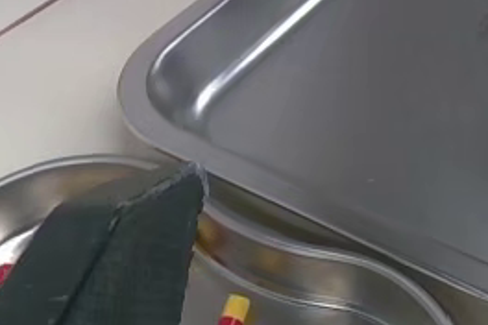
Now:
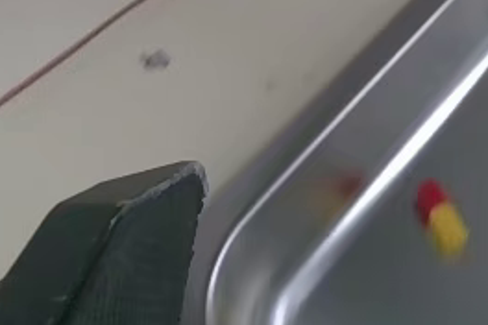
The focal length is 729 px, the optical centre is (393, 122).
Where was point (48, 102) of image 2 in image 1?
[53, 16]
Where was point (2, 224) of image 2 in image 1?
[25, 76]
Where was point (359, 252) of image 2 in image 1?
[253, 74]
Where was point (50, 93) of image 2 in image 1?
[54, 11]
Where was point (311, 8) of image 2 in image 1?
out of view
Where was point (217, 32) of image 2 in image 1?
out of view
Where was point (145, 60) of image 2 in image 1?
out of view
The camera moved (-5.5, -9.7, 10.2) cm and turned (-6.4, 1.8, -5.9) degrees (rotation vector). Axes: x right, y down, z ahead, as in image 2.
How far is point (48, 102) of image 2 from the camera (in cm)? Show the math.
Match in image 1: (53, 16)
Lens distortion: small
Corrected for the turn = (53, 16) rotated by (6.4, -1.8, 5.9) degrees = (33, -109)
Disparity in y = -109 - 102 = -211 px
Pixels from centre = -109 - 122 = -231 px
Depth = (focal length * move down - pixels from centre * move ahead) / disparity = (729 * (-9.7) - (-231) * 10.2) / (-211) = (-7071.3 - (-2356.2)) / (-211) = -4715.1 / (-211) = 22.3 cm
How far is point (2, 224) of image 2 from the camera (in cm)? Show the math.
Match in image 1: (25, 76)
Lens distortion: too large to triangulate
Depth ≈ 19.4 cm
